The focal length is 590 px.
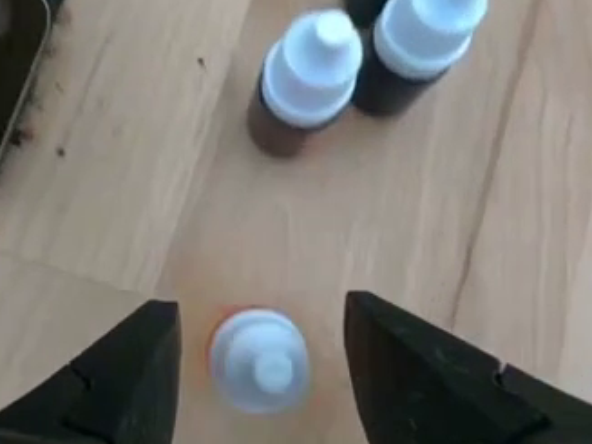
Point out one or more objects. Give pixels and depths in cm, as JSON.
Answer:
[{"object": "orange food coloring bottle", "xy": [256, 363], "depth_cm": 10.2}]

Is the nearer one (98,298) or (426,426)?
(426,426)

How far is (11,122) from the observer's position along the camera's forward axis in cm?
12.1

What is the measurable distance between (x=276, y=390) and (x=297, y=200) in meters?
0.051

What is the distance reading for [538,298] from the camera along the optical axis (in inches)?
5.79

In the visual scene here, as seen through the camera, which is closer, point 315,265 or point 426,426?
point 426,426

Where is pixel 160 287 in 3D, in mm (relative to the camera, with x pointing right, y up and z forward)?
(-31, -15, 132)

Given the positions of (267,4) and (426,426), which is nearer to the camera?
(426,426)

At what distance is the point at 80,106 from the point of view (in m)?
0.135

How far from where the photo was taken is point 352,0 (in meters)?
0.148

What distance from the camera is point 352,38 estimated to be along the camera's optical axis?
0.102 meters

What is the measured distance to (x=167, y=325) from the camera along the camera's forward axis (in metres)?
0.089

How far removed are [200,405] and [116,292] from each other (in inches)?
1.22

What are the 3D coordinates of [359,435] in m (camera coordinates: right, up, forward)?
(0.013, -0.047, 0.134)

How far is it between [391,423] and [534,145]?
9.1 cm

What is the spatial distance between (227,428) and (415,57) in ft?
0.284

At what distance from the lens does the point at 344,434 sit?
0.134 meters

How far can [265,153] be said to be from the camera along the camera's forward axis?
0.464ft
